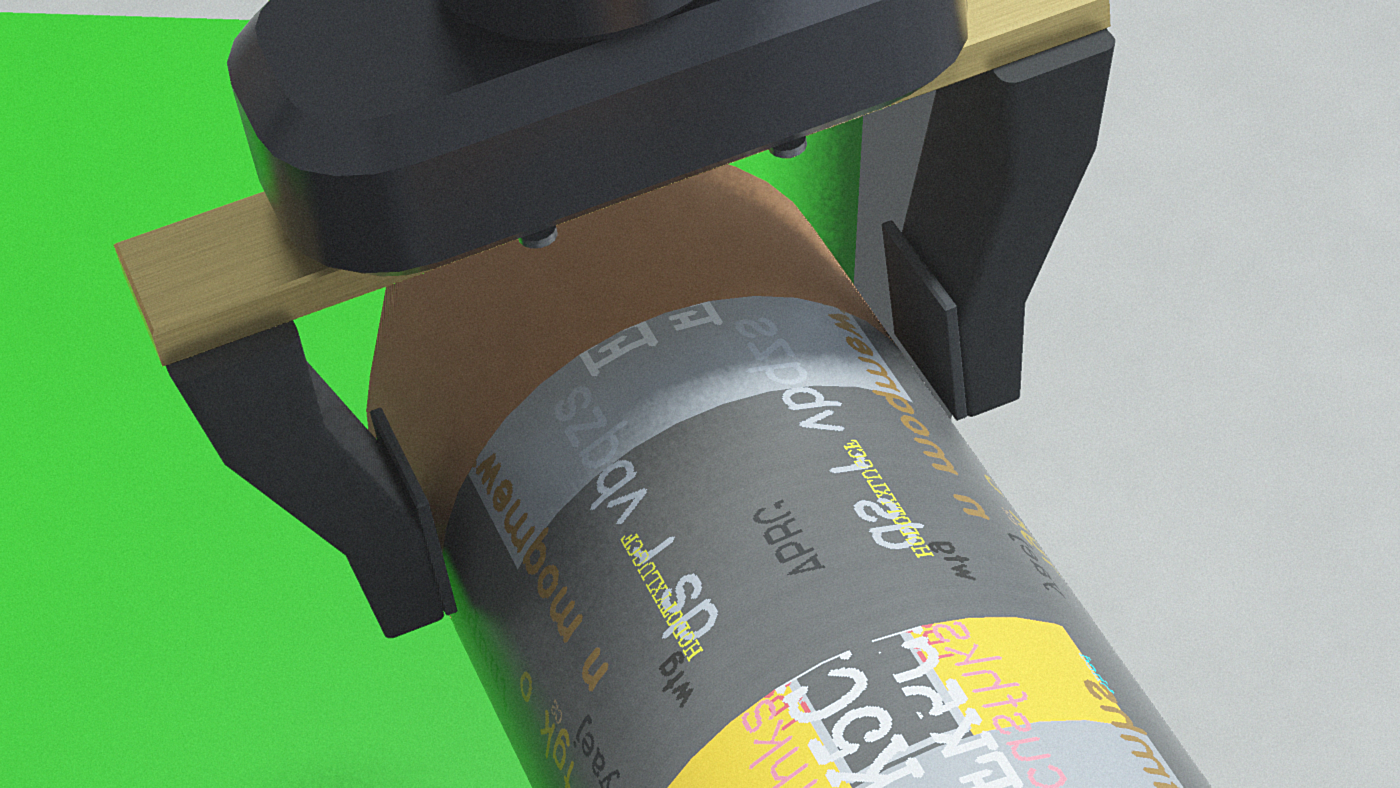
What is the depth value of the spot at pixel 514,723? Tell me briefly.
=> Approximately 41.6 cm.
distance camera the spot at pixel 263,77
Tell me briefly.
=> 37.6 cm or so.
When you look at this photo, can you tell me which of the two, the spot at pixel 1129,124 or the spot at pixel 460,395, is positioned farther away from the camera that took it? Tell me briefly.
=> The spot at pixel 1129,124 is the more distant one.
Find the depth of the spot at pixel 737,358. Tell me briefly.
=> 41.6 cm, roughly.
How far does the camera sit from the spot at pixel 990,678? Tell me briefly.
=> It's 37.1 cm away.
